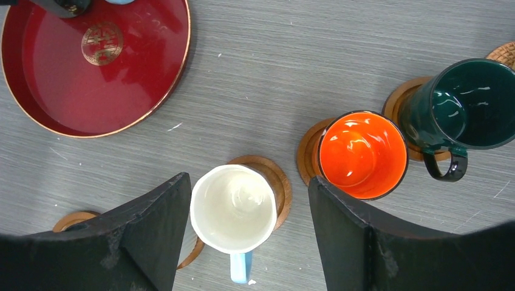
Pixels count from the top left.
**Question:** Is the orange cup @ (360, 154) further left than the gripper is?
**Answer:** No.

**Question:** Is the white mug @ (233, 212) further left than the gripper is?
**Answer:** Yes.

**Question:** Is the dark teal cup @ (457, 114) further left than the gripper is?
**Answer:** No.

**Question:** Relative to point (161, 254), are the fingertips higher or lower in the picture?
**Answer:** Higher.

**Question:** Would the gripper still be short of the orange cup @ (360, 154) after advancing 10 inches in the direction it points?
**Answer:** No.

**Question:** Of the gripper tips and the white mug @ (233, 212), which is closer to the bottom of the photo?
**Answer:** The white mug @ (233, 212).

